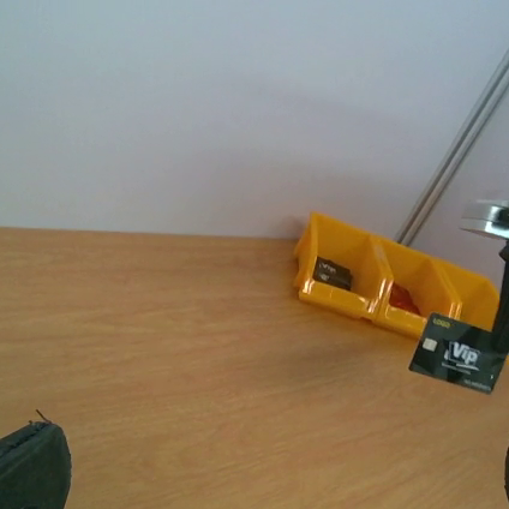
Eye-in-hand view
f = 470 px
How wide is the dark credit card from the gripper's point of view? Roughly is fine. 52 millimetres
